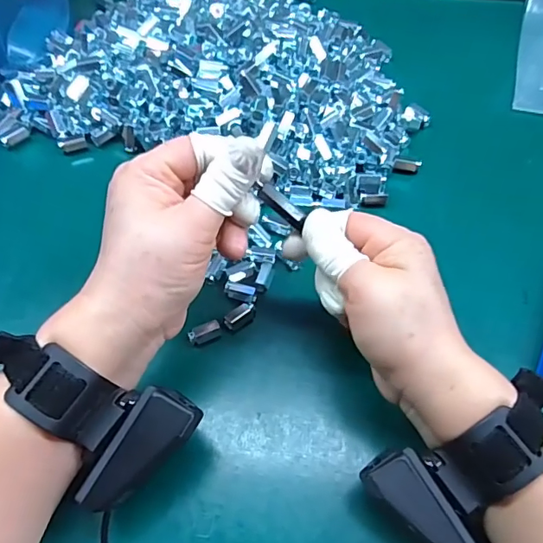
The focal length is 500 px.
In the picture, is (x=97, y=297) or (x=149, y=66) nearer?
(x=97, y=297)

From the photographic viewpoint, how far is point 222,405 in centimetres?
30.7

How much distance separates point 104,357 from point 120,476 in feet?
0.202

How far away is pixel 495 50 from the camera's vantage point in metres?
0.497

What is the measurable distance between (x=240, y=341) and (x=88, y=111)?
23.1 centimetres

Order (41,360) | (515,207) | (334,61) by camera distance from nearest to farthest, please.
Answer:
1. (41,360)
2. (515,207)
3. (334,61)

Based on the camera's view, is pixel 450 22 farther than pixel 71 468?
Yes

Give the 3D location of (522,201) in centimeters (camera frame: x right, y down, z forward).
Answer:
(19.7, -5.2, 39.3)

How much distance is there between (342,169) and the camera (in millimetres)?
400

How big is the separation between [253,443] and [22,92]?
1.106ft

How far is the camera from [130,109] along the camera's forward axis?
0.414 metres

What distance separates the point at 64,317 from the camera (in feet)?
0.806

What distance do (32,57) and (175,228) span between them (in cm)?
31.0

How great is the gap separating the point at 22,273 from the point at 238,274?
158 mm

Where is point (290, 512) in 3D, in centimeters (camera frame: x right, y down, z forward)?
(1.1, 13.9, 26.8)

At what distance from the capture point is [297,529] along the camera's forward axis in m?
0.262

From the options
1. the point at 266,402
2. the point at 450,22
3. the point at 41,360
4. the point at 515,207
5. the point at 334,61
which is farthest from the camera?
the point at 450,22

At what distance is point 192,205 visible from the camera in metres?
0.255

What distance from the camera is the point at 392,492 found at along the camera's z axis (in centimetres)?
23.6

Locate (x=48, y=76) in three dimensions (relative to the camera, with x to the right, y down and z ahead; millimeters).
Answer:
(-177, -151, 432)

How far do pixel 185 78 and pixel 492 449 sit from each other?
0.343 m

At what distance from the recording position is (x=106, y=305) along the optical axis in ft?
0.784

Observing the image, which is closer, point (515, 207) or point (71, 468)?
point (71, 468)
